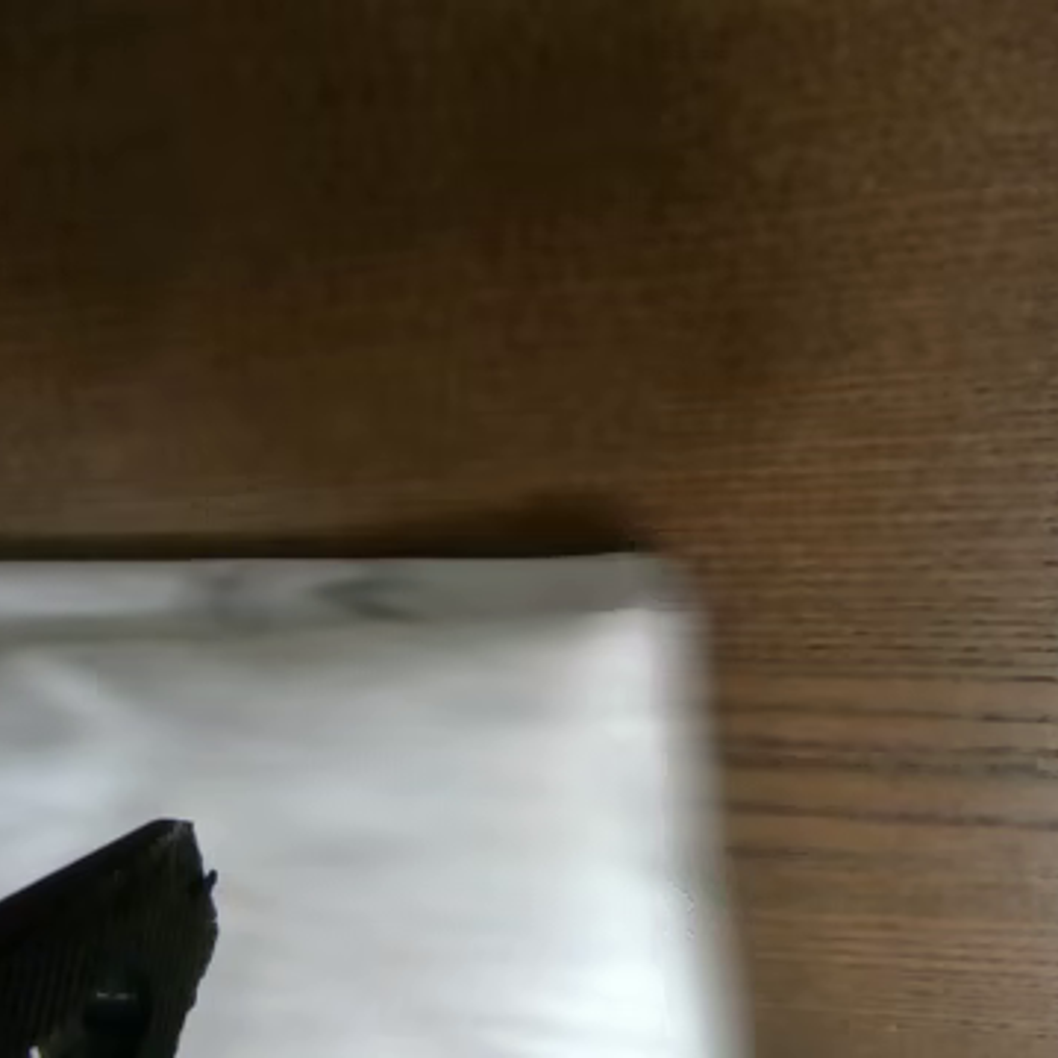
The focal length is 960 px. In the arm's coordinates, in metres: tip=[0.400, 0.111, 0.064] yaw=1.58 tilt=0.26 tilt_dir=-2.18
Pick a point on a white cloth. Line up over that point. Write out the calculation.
White cloth: pixel (409, 724)
Where the gripper would land: (745, 614)
Offset right in the image: about -0.064 m
Offset up in the image: about -0.029 m
Image right, in the arm's axes = (cos(yaw), sin(yaw)) = (cos(1.58), sin(1.58)) = (-0.009, 1.000)
Image up, in the arm's axes = (-sin(yaw), cos(yaw)) = (-1.000, -0.009)
Move = offset right * image right + offset up * image up = -0.064 * (-0.009, 1.000) + (-0.029) * (-1.000, -0.009) = (0.030, -0.064) m
Goal = tip + move = (0.400, 0.111) + (0.030, -0.064) = (0.430, 0.047) m
Length of the move = sqrt(0.030^2 + (-0.064)^2) = 0.071 m
Lined up before moving (within 0.02 m)? 0.071 >= 0.02, so no
